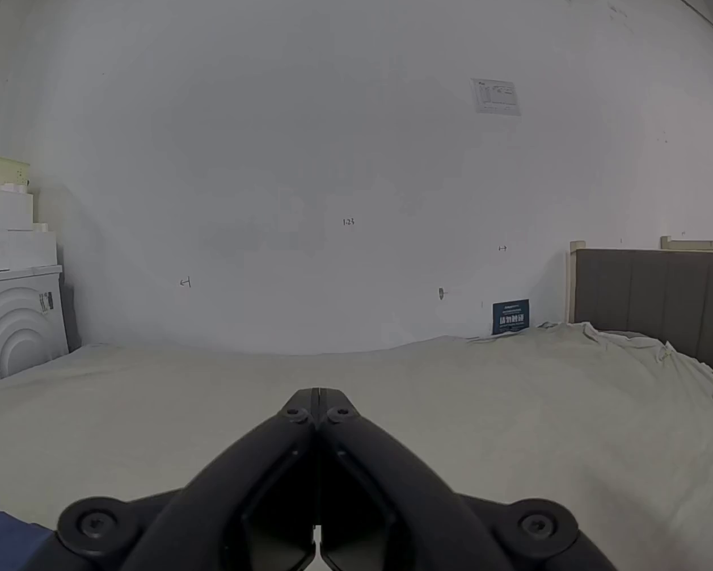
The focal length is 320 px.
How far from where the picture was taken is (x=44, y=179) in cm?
101.1

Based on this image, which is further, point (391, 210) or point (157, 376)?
point (391, 210)

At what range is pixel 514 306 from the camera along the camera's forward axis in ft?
4.126

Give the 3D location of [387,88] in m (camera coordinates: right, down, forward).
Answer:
(0.140, -0.769, 1.107)

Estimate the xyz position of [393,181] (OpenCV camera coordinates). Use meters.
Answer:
(0.143, -0.385, 1.157)

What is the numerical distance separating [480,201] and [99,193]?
162.1 cm

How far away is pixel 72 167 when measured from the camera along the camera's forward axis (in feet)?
3.363

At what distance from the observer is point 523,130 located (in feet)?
3.851

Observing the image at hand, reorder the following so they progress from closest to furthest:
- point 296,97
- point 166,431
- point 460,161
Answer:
1. point 166,431
2. point 296,97
3. point 460,161

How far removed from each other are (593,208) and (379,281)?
1.093 m

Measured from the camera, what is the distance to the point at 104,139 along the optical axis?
3.361 feet

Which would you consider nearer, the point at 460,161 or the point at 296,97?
the point at 296,97

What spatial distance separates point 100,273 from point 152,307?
12.44 inches

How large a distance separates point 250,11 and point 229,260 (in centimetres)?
111.4

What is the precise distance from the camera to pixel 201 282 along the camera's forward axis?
45.15 inches

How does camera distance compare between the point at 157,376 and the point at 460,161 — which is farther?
the point at 460,161

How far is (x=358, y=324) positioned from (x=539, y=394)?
69.9cm

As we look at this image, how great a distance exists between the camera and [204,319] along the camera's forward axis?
1.165 metres

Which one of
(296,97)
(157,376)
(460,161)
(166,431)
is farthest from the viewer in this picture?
(460,161)

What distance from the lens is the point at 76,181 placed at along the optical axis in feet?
3.406

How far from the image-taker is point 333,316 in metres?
1.200

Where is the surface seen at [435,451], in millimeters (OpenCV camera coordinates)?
(150, 303, 534)

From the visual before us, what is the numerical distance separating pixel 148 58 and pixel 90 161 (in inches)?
21.76
